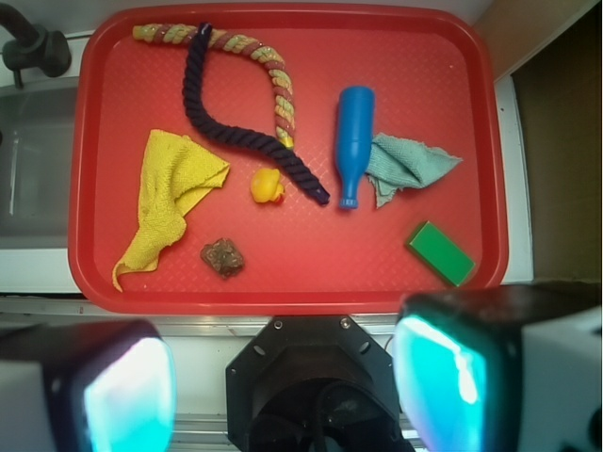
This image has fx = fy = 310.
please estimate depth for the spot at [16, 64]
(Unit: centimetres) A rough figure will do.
27cm
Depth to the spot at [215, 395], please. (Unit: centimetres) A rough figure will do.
29cm
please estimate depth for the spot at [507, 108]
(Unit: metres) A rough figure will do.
0.31m
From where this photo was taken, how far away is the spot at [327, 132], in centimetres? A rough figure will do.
30cm
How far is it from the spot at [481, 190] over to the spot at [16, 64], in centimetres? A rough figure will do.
48cm
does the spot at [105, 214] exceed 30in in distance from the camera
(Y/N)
N
